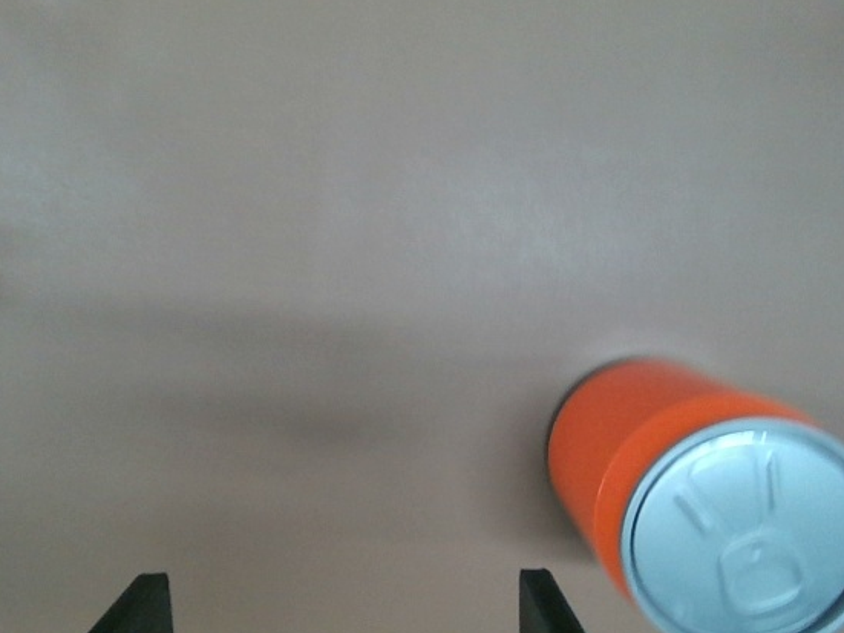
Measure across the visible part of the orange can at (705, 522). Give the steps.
Real span ≈ 17.1 cm
Endpoints: (665, 631), (753, 394)
Span in the image = √((753 − 665)² + (631 − 394)²) = 253 px
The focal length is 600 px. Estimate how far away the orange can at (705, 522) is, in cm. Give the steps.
Depth = focal length × real span ÷ span in the image = 600 × 17.1 ÷ 253 = 40.6 cm
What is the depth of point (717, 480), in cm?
37.9
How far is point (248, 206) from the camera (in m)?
0.57
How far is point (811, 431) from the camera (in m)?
0.37
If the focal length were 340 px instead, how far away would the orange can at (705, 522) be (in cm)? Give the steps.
Depth = focal length × real span ÷ span in the image = 340 × 17.1 ÷ 253 = 23.0 cm
